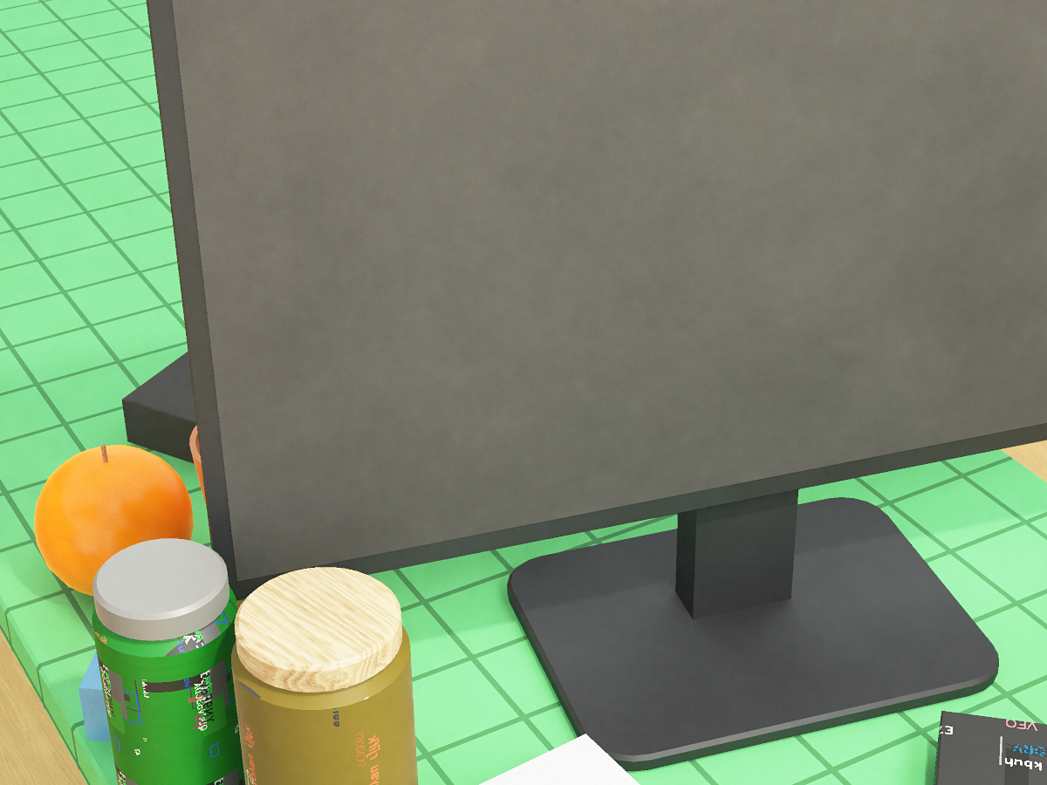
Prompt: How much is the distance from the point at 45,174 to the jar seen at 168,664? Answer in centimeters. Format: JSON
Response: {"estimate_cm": 74.7}

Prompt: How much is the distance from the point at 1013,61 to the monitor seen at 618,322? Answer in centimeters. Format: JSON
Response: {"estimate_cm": 21.4}

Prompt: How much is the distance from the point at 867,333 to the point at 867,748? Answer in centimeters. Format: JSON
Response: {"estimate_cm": 20.0}

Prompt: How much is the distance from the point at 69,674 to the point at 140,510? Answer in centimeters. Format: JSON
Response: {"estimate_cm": 9.0}

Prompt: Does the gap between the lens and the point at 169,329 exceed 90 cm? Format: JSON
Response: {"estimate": true}

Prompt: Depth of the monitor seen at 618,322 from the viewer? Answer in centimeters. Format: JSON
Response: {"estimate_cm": 92.3}

